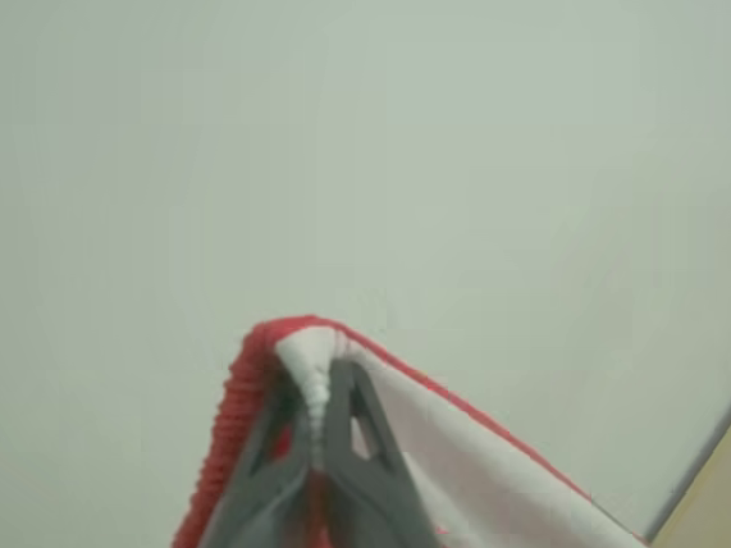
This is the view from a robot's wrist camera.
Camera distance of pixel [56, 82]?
353 millimeters

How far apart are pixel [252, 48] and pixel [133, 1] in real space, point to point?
74 millimeters

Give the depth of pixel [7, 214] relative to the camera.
362 millimeters

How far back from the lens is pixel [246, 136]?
413 millimeters

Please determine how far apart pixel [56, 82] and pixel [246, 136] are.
116 millimeters

